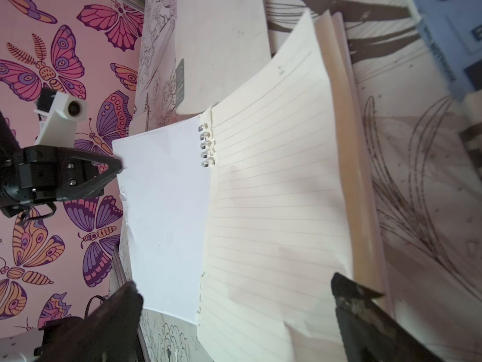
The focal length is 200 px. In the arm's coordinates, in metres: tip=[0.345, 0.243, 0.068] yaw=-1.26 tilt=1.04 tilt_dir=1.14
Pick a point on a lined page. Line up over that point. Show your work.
Lined page: at (277, 245)
Where the gripper would land: (304, 273)
Gap right in the image ≈ -0.017 m
Gap up in the image ≈ 0.015 m
Image right, in the arm's axes = (cos(yaw), sin(yaw)) = (cos(-1.26), sin(-1.26)) = (0.306, -0.952)
Image up, in the arm's axes = (-sin(yaw), cos(yaw)) = (0.952, 0.306)
Move = gap right × image right + gap up × image up = -0.017 × (0.306, -0.952) + 0.015 × (0.952, 0.306) = (0.009, 0.021) m
Goal = tip + move = (0.345, 0.243) + (0.009, 0.021) = (0.354, 0.264) m
Length of the move = √(0.009² + 0.021²) = 0.023 m
Lined up before the move (within 0.02 m)? 0.023 ≥ 0.02, so no
